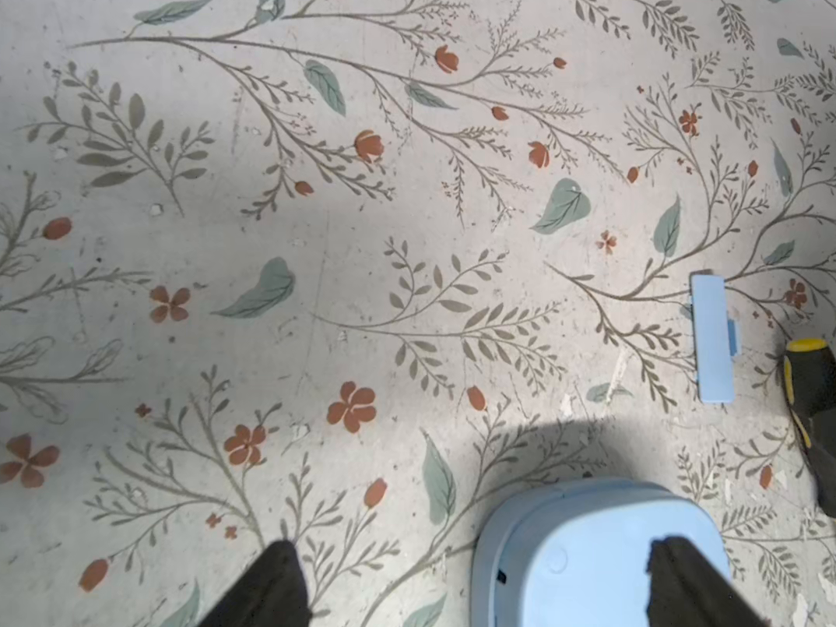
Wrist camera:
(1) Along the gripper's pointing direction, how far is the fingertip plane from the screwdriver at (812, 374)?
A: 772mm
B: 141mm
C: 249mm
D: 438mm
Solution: B
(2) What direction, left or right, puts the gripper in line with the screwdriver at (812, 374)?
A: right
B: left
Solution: A
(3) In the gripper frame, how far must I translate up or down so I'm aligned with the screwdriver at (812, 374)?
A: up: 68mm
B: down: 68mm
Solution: B
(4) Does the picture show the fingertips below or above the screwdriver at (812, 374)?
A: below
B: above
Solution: A
